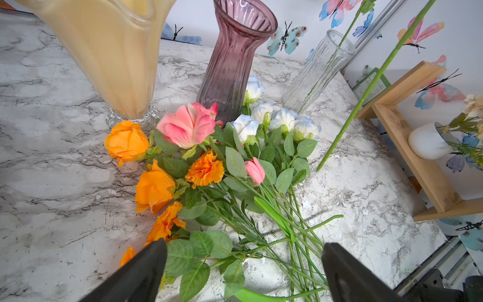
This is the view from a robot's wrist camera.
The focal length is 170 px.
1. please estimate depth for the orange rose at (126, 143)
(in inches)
Roughly 10.6 inches
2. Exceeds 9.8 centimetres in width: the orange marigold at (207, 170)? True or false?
False
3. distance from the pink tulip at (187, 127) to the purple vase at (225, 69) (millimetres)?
Roughly 120 millimetres
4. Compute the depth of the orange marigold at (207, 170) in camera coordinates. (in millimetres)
Roughly 251 millimetres
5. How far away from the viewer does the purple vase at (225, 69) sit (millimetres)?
Roughly 287 millimetres
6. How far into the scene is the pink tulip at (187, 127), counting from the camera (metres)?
Roughly 0.239 metres
